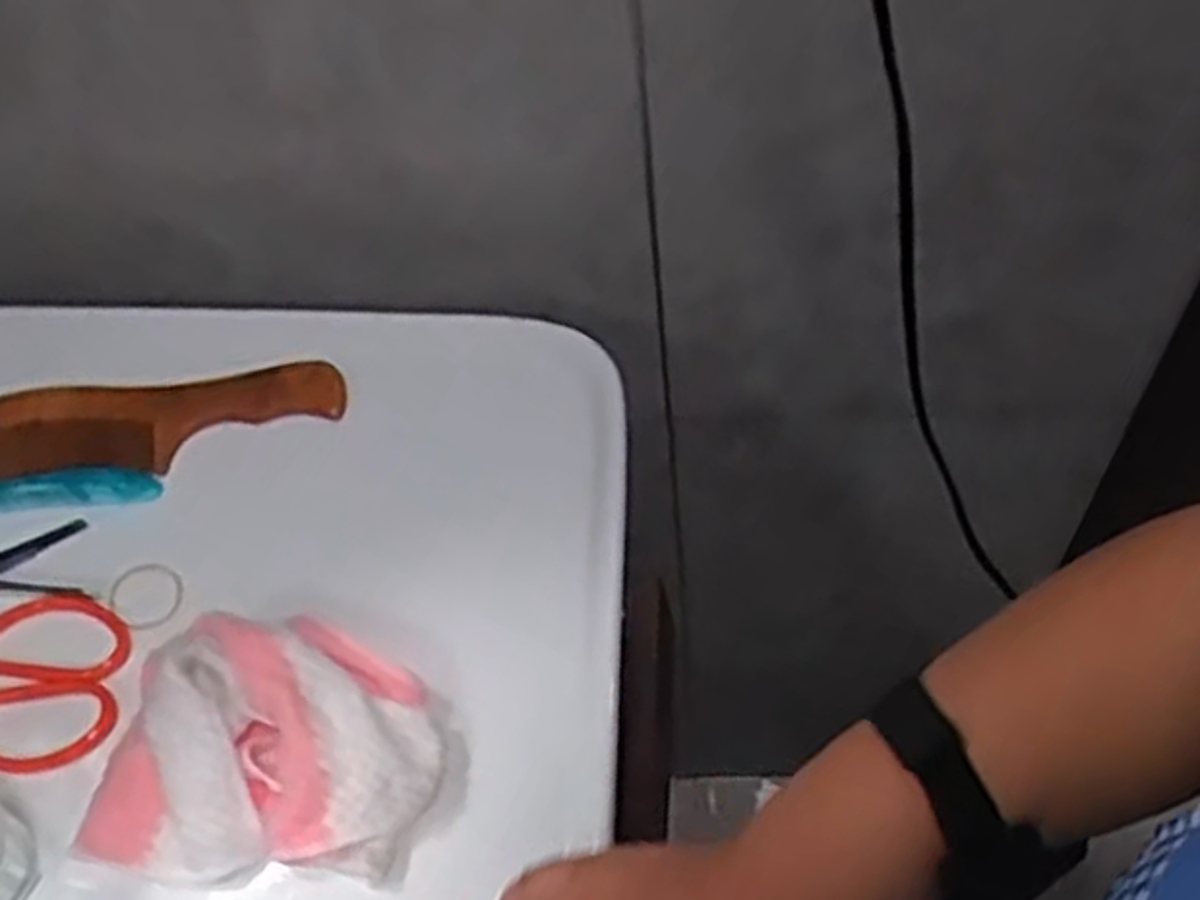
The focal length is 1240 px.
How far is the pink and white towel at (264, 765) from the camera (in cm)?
49.6
